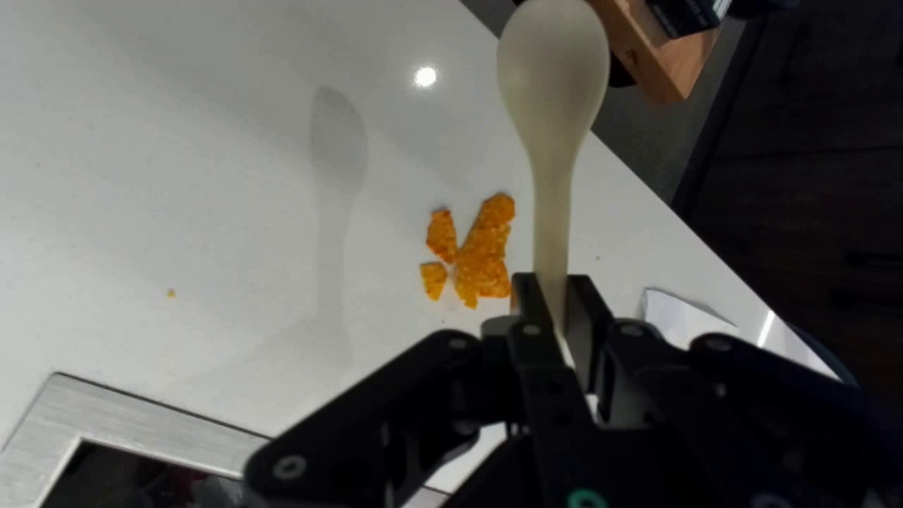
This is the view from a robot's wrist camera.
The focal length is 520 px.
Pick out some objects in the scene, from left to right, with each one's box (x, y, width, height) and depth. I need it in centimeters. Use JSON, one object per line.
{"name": "silver framed cooktop", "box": [0, 374, 447, 134], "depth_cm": 17.4}
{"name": "orange tortilla chip", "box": [420, 262, 28, 39], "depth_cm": 23.8}
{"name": "orange tortilla chip", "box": [426, 209, 31, 55], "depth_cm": 23.9}
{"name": "orange tortilla chip", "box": [455, 193, 59, 115], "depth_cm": 24.9}
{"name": "wooden block", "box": [590, 0, 128, 102], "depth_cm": 38.0}
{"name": "white paper piece", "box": [641, 289, 97, 60], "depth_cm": 33.6}

